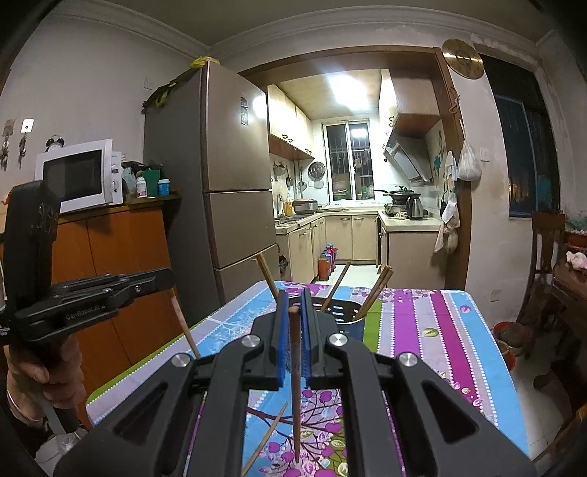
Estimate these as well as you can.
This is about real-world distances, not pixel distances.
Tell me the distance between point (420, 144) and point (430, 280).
around 1.37m

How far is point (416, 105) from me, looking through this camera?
around 1.32m

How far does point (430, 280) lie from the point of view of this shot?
around 1.57m

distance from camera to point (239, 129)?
around 1.07m

